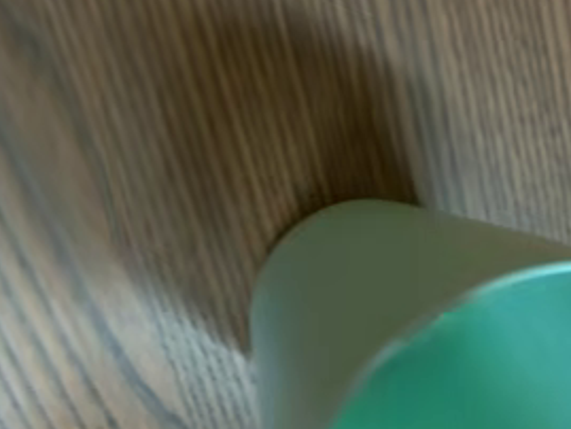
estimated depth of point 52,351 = 6.7 inches.
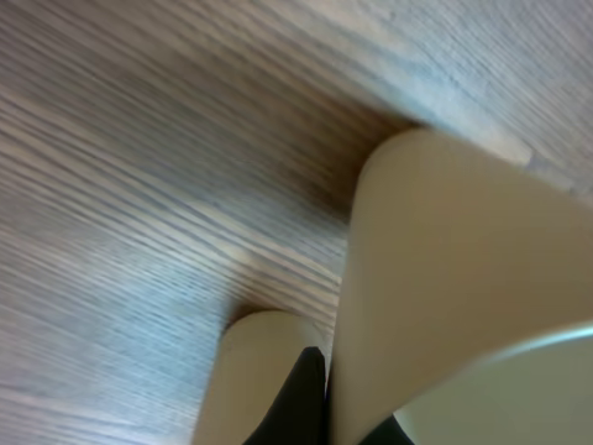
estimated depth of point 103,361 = 10.0 inches.
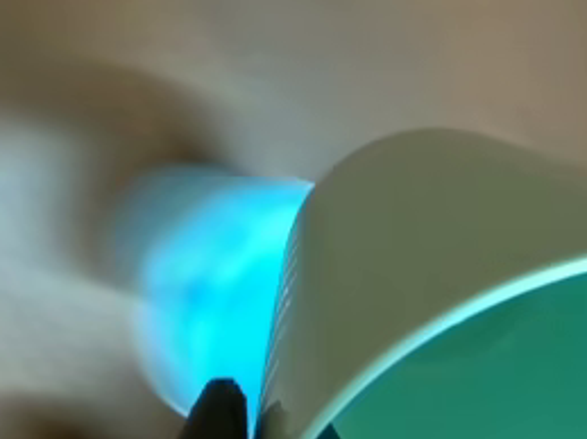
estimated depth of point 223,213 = 8.0 inches.
